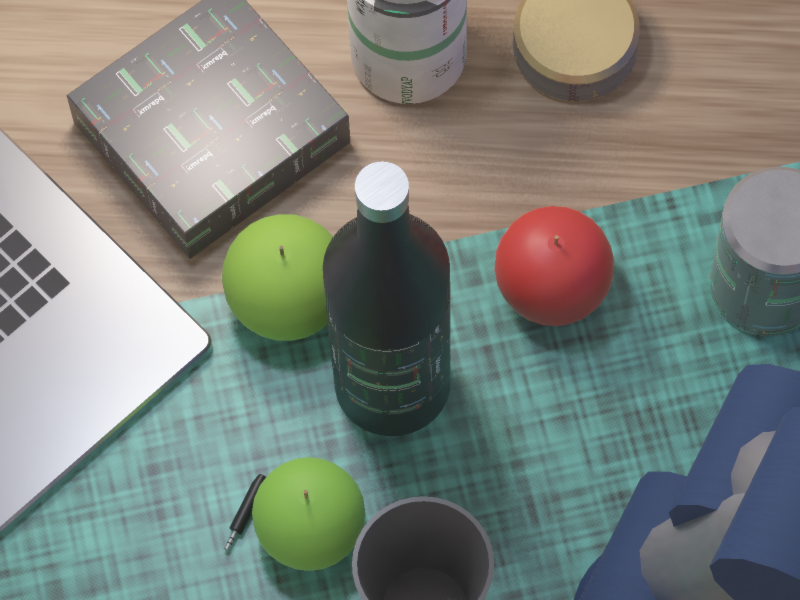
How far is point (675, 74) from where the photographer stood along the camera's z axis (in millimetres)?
2012

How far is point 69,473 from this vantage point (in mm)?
1900

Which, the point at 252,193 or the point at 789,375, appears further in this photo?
the point at 252,193

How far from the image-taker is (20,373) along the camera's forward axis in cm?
192.2

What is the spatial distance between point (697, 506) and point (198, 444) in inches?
16.05

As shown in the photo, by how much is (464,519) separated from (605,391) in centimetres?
17.6

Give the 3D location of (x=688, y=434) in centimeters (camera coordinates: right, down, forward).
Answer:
(18.7, 8.7, 191.0)

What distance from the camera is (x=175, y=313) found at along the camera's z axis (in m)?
1.94

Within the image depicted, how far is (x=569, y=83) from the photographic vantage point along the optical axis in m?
1.98

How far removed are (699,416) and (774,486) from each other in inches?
15.09

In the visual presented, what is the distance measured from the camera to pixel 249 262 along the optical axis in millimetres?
1885

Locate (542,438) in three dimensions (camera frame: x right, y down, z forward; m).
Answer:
(0.092, 0.090, 1.911)

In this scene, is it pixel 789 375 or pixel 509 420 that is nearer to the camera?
pixel 789 375

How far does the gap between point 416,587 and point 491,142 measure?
319mm

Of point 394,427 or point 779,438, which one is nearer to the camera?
point 779,438

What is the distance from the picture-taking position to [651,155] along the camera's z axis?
198.9cm

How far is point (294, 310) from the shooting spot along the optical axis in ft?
6.18
